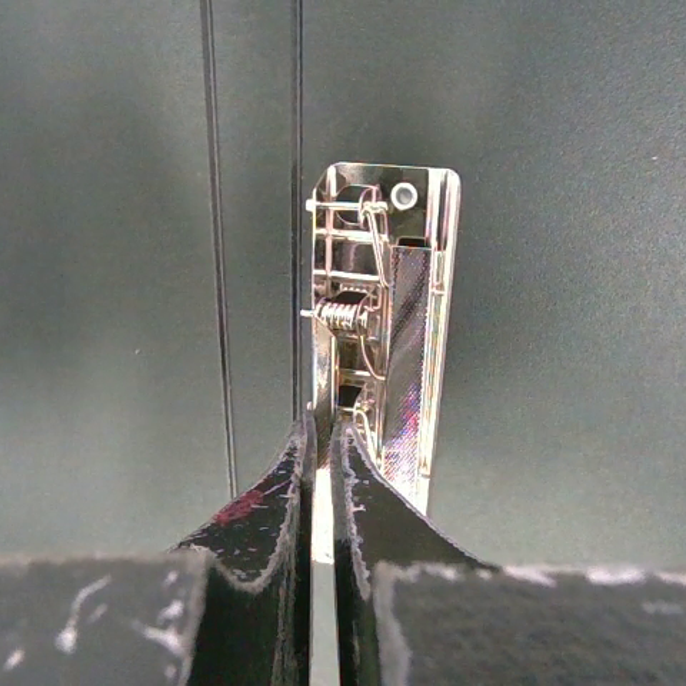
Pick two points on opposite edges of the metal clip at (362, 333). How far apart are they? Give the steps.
Actual span ≈ 3.0 cm
Opposite edges: (313, 329), (444, 341)
Apparent span = sqrt((444 - 313)^2 + (341 - 329)^2) = 132 px
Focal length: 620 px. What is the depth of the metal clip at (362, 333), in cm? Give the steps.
Distance from the camera = focal length * actual span / apparent span = 620 * 3.0 / 132 = 14.1 cm
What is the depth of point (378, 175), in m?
0.13
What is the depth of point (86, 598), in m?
0.03
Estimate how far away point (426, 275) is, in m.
0.14
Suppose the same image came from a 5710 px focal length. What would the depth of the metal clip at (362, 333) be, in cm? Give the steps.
Distance from the camera = focal length * actual span / apparent span = 5710 * 3.0 / 132 = 129.8 cm
